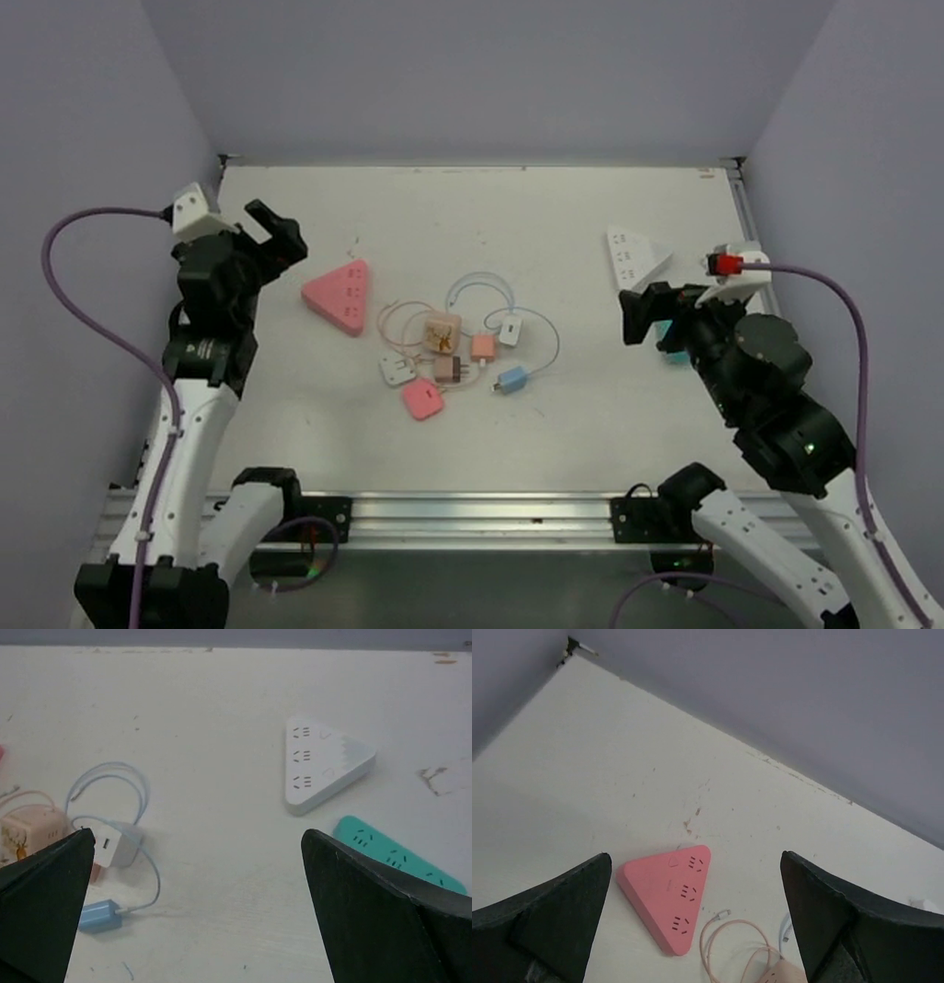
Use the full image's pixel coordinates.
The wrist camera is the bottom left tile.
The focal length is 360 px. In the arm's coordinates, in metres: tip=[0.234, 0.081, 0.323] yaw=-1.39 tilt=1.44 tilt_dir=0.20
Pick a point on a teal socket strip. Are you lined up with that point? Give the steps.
Teal socket strip: pixel (400, 856)
Spot straight below the gripper: (240, 956)
Gap right in the image ≈ 0.188 m
Gap up in the image ≈ 0.095 m
Image right, in the arm's axes = (cos(yaw), sin(yaw)) = (cos(-1.39), sin(-1.39)) = (0.180, -0.984)
Image up, in the arm's axes = (-sin(yaw), cos(yaw)) = (0.984, 0.180)
Move = gap right * image right + gap up * image up = 0.188 * (0.180, -0.984) + 0.095 * (0.984, 0.180) = (0.127, -0.168) m
Goal = tip + move = (0.234, 0.081) + (0.127, -0.168) = (0.361, -0.087) m
Length of the move = sqrt(0.127^2 + (-0.168)^2) = 0.211 m
Lined up (within 0.02 m)? 0.211 >= 0.02, so no
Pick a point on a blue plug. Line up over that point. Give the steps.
Blue plug: pixel (100, 916)
Spot straight below the gripper: (240, 956)
Gap right in the image ≈ -0.156 m
Gap up in the image ≈ 0.039 m
Image right, in the arm's axes = (cos(yaw), sin(yaw)) = (cos(-1.39), sin(-1.39)) = (0.180, -0.984)
Image up, in the arm's axes = (-sin(yaw), cos(yaw)) = (0.984, 0.180)
Move = gap right * image right + gap up * image up = -0.156 * (0.180, -0.984) + 0.039 * (0.984, 0.180) = (0.010, 0.161) m
Goal = tip + move = (0.234, 0.081) + (0.010, 0.161) = (0.244, 0.242) m
Length of the move = sqrt(0.010^2 + 0.161^2) = 0.161 m
Lined up to begin with (within 0.02 m)? 0.161 >= 0.02, so no
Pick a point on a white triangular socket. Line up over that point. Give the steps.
White triangular socket: pixel (328, 763)
Spot straight below the gripper: (240, 956)
Gap right in the image ≈ 0.130 m
Gap up in the image ≈ 0.225 m
Image right, in the arm's axes = (cos(yaw), sin(yaw)) = (cos(-1.39), sin(-1.39)) = (0.180, -0.984)
Image up, in the arm's axes = (-sin(yaw), cos(yaw)) = (0.984, 0.180)
Move = gap right * image right + gap up * image up = 0.130 * (0.180, -0.984) + 0.225 * (0.984, 0.180) = (0.245, -0.087) m
Goal = tip + move = (0.234, 0.081) + (0.245, -0.087) = (0.479, -0.006) m
Length of the move = sqrt(0.245^2 + (-0.087)^2) = 0.260 m
Lined up to begin with (within 0.02 m)? 0.260 >= 0.02, so no
